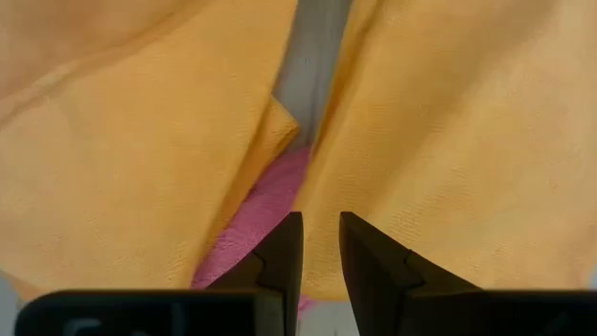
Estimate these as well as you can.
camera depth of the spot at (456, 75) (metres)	0.172
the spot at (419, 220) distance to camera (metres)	0.173
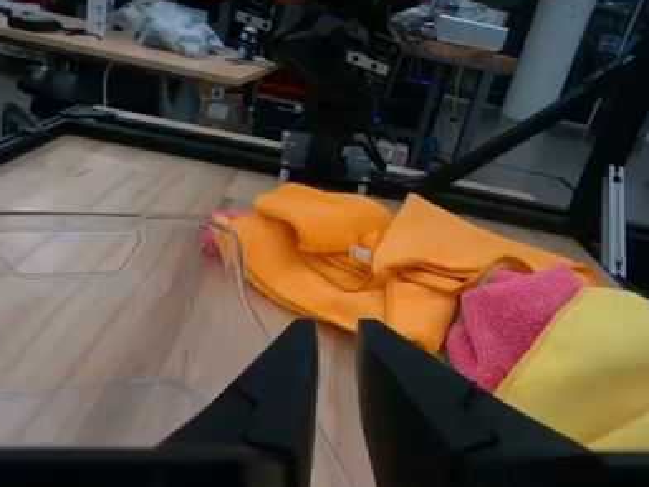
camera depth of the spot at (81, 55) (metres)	1.931
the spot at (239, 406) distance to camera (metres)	0.067
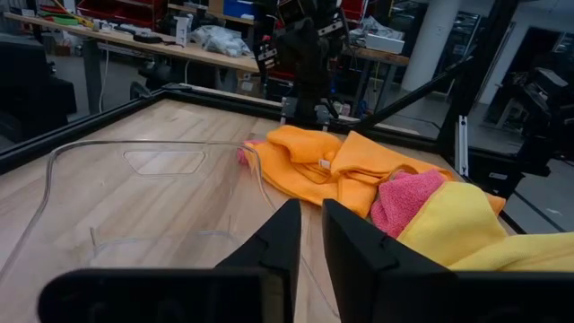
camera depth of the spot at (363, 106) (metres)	3.288
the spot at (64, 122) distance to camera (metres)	2.125
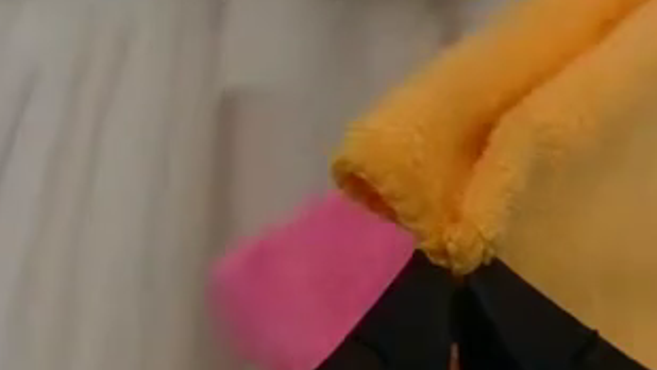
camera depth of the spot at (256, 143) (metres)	0.387
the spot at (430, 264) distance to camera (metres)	0.097
